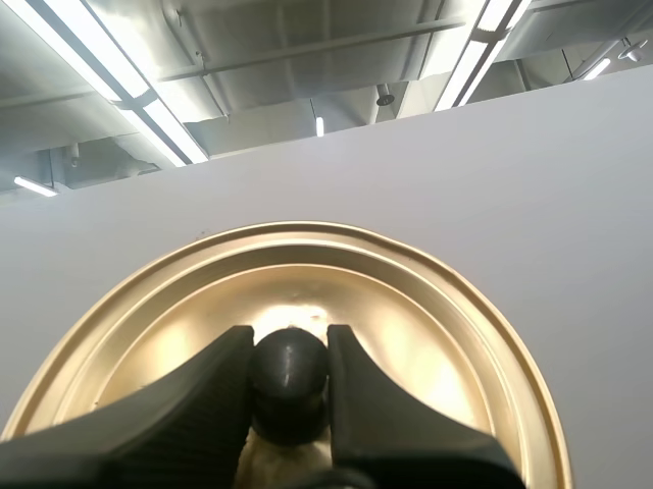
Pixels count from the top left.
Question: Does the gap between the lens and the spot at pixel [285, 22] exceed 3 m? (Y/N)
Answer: N.

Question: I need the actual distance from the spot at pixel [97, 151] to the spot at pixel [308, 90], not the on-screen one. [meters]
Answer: 1.78 m.

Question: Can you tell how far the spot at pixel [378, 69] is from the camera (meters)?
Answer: 2.53 m.

